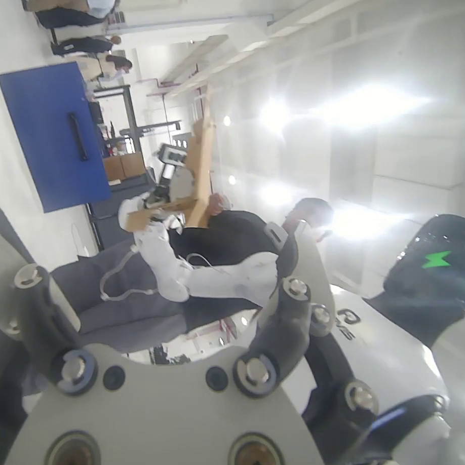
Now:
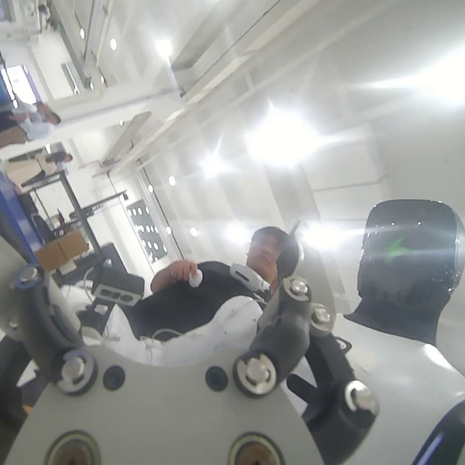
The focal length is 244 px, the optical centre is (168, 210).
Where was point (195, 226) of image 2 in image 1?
[235, 175]
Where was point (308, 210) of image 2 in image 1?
[361, 193]
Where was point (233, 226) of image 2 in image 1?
[275, 186]
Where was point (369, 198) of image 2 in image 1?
[431, 202]
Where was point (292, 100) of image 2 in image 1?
[394, 65]
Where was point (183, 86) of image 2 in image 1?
[274, 13]
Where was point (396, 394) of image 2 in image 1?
[382, 368]
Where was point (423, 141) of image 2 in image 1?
out of view
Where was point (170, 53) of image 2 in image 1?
out of view
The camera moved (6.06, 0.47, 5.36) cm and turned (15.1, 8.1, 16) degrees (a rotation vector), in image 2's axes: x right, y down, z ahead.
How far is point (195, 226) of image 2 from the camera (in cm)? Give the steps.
In image 1: (235, 175)
Lens distortion: small
With the camera's turn undone = (235, 175) rotated by (-15.1, -8.1, -16) degrees = (196, 227)
Parallax in x = 196 - 195 = 1 px, too small to triangulate
Depth by eye ≈ 800.1 cm
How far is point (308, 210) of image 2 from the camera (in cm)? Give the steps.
In image 1: (361, 193)
Lens distortion: too large to triangulate
Depth by eye ≈ 538.1 cm
